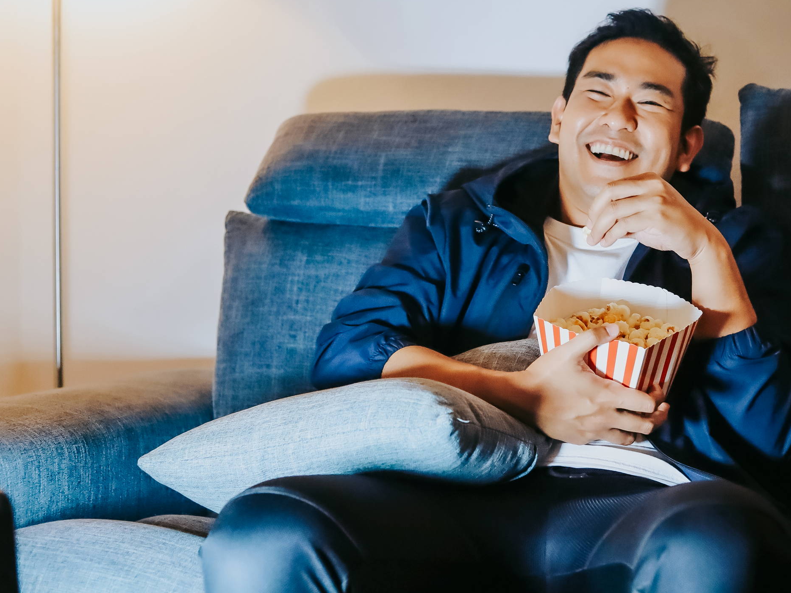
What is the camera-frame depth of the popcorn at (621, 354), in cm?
123.4
